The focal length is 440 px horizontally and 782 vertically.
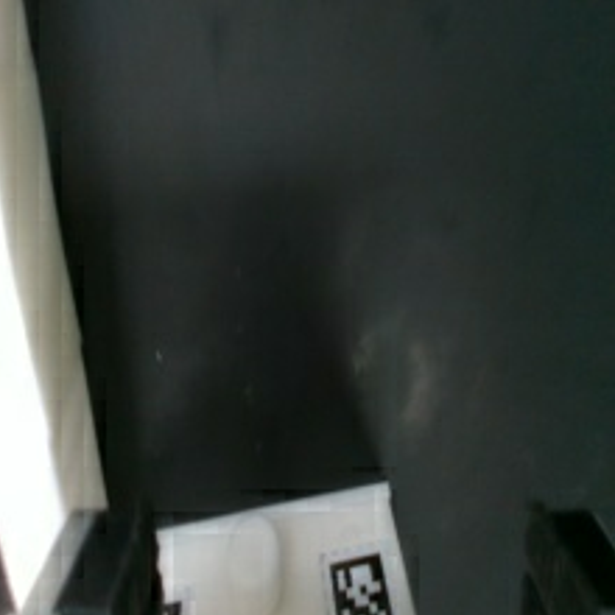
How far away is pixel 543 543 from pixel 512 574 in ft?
0.513

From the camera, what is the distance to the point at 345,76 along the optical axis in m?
0.140

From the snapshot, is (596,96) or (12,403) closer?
(12,403)

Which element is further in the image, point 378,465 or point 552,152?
point 378,465

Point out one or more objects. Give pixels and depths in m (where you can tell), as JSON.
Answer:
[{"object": "black table", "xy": [331, 250], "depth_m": 0.156}, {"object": "marker board", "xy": [275, 557]}]

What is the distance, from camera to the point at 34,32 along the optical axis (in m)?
0.125

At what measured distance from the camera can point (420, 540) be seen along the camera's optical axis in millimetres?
203

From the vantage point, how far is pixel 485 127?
0.151 meters

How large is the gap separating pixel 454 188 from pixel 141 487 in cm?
13.4

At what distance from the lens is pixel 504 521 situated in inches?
8.13

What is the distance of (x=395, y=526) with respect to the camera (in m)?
0.198

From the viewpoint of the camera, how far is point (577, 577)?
72 mm

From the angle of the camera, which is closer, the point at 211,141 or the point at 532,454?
the point at 211,141

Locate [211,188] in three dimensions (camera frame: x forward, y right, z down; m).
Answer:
(0.144, -0.031, -0.022)

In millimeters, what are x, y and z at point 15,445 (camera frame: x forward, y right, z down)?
(131, -86, 23)

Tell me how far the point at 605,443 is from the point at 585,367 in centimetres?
3.1

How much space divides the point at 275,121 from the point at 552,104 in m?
0.096

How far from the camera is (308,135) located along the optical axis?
0.144m
